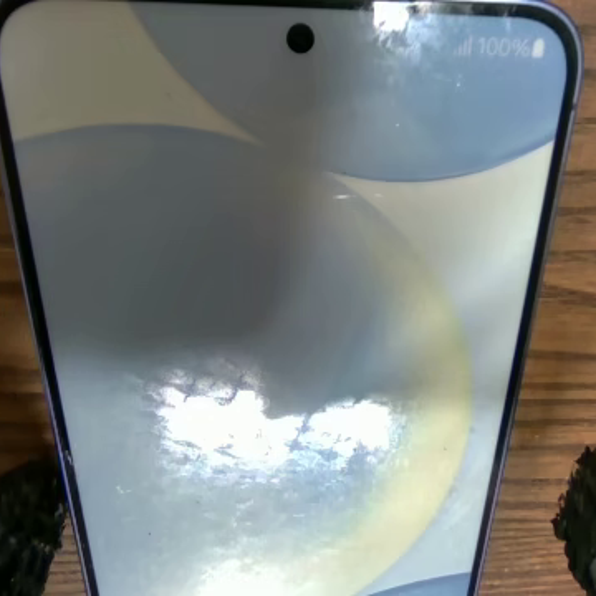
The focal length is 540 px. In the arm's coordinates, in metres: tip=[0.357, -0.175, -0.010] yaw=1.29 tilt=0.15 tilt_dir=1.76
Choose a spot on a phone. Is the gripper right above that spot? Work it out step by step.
Phone: at (283, 159)
Where the gripper would land: (314, 486)
Error right in the image ≈ -0.005 m
Error up in the image ≈ 0.057 m
Image right, in the arm's axes = (cos(yaw), sin(yaw)) = (cos(1.29), sin(1.29)) = (0.277, 0.961)
Image up, in the arm's axes = (-sin(yaw), cos(yaw)) = (-0.961, 0.277)
Move = error right × image right + error up × image up = -0.005 × (0.277, 0.961) + 0.057 × (-0.961, 0.277) = (-0.056, 0.011) m
Target = tip + move = (0.357, -0.175) + (-0.056, 0.011) = (0.301, -0.164) m
Length of the move = √((-0.056)² + 0.011²) = 0.057 m
Lined up (within 0.02 m)? 0.057 ≥ 0.02, so no
